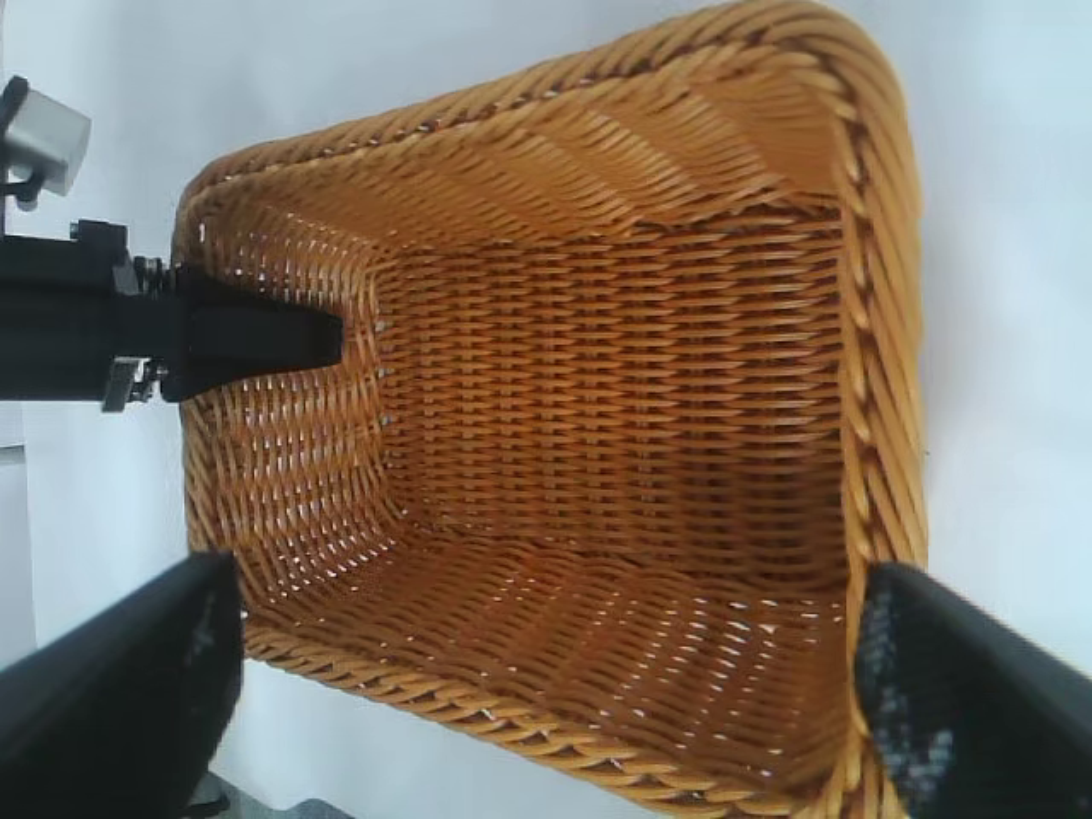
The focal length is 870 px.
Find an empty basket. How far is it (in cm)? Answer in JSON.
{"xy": [514, 104], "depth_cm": 23.3}
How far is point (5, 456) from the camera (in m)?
0.64
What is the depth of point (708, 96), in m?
0.21
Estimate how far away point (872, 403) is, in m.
0.17
